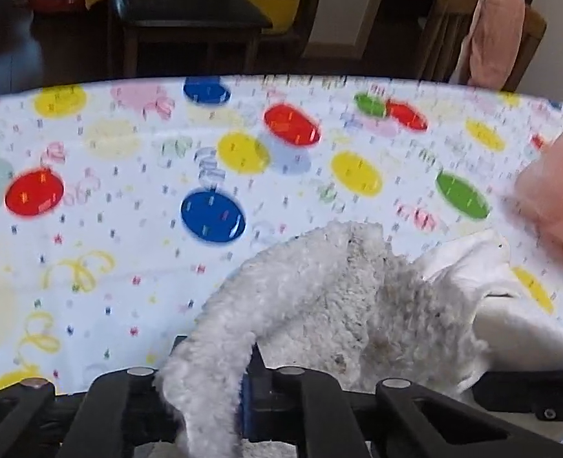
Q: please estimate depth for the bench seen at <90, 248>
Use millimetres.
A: 243 millimetres
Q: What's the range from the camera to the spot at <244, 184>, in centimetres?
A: 30.9 centimetres
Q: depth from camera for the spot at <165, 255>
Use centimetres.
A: 25.3 centimetres
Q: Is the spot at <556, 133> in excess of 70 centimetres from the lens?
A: nope
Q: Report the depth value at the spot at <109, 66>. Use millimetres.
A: 1603 millimetres
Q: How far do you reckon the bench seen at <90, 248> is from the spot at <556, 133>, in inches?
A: 21.3 inches
